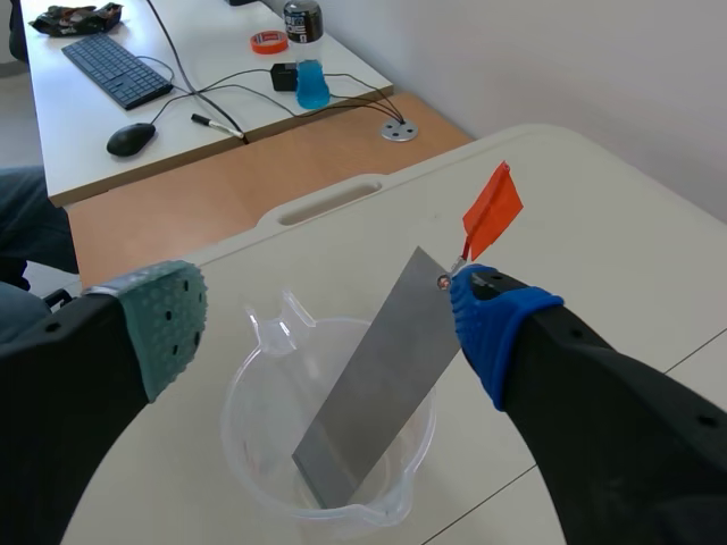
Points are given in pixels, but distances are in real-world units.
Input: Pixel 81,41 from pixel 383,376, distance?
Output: About 134.6 cm.
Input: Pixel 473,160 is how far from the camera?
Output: About 43.7 cm.
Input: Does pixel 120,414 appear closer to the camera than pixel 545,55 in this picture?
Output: Yes.
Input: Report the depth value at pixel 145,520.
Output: About 24.3 cm.
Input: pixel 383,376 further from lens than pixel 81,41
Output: No.
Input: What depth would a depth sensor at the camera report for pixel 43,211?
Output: About 107.4 cm.
